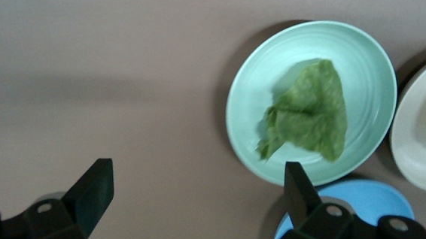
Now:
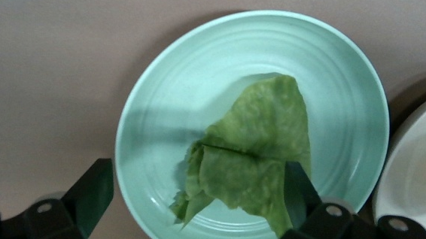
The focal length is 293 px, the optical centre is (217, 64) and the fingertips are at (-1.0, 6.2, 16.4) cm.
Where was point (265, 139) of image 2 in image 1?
[316, 101]
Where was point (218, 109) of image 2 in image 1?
[284, 84]
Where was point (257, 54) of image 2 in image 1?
[305, 47]
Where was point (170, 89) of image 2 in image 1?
[253, 75]
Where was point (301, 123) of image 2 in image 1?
[338, 89]
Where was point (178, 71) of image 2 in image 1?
[257, 63]
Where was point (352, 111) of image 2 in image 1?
[371, 79]
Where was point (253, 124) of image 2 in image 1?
[307, 92]
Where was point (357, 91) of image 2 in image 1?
[373, 65]
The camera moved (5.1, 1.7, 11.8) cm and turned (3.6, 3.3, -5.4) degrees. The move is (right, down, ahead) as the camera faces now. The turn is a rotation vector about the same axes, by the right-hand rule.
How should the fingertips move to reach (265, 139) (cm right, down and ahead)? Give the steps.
In image 1: (316, 101)
Lens distortion: small
Corrected for the turn = (316, 101) rotated by (-3.6, -3.3, 5.4) degrees = (294, 127)
Shift in x = 294 − 265 = 29 px
Pixels from centre = 294 − 217 = 77 px
Depth = (focal length × move right − pixels from centre × move ahead) / shift = (293 × 5.1 − 77 × 11.8) / 29 = (1494.3 − 908.6) / 29 = 585.7 / 29 = 20.2 cm
Right of the camera = (x − centre x) × depth / focal length = (265 − 217) × 20.2 / 293 = 3.3 cm
Down from the camera = (y − centre y) × depth / focal length = (139 − 64) × 20.2 / 293 = 5.2 cm
Offset = (right, down, depth) − fingertips = (3.3, 5.2, 20.2) − (-1.0, 6.2, 16.4) = (4.3, -1.0, 3.8) cm
Between the fingers? no
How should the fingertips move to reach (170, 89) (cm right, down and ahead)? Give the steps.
In image 1: (253, 75)
Lens distortion: small
Corrected for the turn = (253, 75) rotated by (-3.6, -3.3, 5.4) degrees = (234, 96)
Shift in x = 234 − 170 = 64 px
Pixels from centre = 234 − 217 = 17 px
Depth = (focal length × move right − pixels from centre × move ahead) / shift = (293 × 5.1 − 17 × 11.8) / 64 = (1494.3 − 200.6) / 64 = 1293.7 / 64 = 20.2 cm
Right of the camera = (x − centre x) × depth / focal length = (170 − 217) × 20.2 / 293 = -3.2 cm
Down from the camera = (y − centre y) × depth / focal length = (89 − 64) × 20.2 / 293 = 1.7 cm
Offset = (right, down, depth) − fingertips = (-3.2, 1.7, 20.2) − (-1.0, 6.2, 16.4) = (-2.2, -4.5, 3.8) cm
Between the fingers? no
